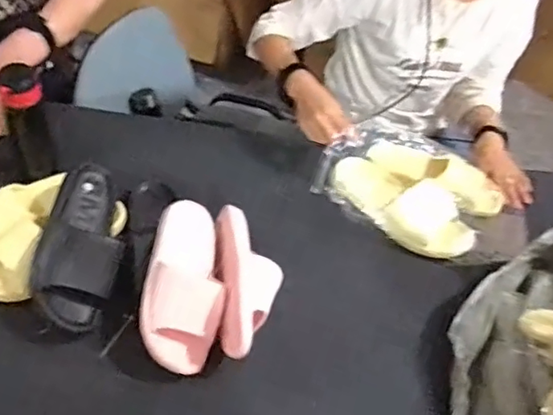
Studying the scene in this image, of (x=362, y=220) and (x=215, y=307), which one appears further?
(x=362, y=220)

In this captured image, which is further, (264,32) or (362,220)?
(264,32)

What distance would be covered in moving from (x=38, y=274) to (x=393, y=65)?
797 millimetres

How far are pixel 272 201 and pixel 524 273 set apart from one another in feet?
1.491

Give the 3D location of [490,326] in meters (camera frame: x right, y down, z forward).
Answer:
(0.303, 0.168, 0.816)

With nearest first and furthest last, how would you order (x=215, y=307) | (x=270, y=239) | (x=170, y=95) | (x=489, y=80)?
(x=215, y=307), (x=270, y=239), (x=489, y=80), (x=170, y=95)

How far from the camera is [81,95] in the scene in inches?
47.54

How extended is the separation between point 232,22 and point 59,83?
118.3 centimetres

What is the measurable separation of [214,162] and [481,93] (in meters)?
0.612

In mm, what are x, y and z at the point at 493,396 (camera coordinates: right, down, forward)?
(271, 236, 718)

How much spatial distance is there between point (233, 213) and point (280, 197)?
0.801 feet

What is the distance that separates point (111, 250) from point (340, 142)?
1.379 feet

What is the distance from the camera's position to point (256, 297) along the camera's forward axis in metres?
0.738

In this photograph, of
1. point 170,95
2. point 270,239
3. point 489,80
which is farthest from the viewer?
point 170,95

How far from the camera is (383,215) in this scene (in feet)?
3.165

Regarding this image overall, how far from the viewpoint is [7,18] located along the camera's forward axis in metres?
0.989

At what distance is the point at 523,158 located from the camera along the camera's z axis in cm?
268.2

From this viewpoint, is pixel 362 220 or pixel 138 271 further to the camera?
pixel 362 220

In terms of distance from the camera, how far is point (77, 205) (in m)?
0.831

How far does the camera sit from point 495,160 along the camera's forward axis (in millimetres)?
1066

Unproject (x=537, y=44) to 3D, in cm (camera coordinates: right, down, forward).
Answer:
(114.6, -71.6, 254.5)

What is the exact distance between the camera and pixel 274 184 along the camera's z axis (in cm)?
110.5

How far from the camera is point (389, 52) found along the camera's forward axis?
1.136 metres
